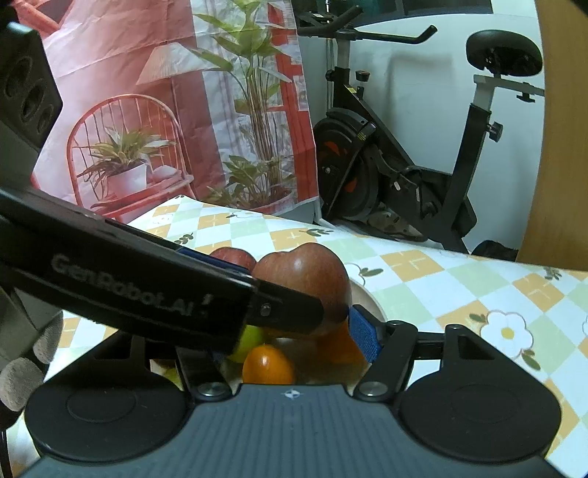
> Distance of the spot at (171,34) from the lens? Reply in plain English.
The photo places the spot at (171,34) at a depth of 58.6 centimetres.
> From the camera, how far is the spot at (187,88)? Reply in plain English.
The spot at (187,88) appears at a camera distance of 69.6 centimetres.
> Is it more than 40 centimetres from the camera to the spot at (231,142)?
yes
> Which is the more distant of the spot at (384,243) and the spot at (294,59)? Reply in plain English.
Between the spot at (384,243) and the spot at (294,59), the object deeper in the scene is the spot at (294,59).
